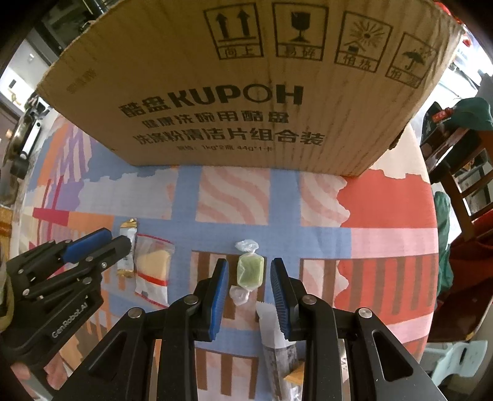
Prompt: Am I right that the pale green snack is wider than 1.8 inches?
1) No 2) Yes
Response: 1

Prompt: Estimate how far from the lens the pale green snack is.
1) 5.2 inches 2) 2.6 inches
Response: 1

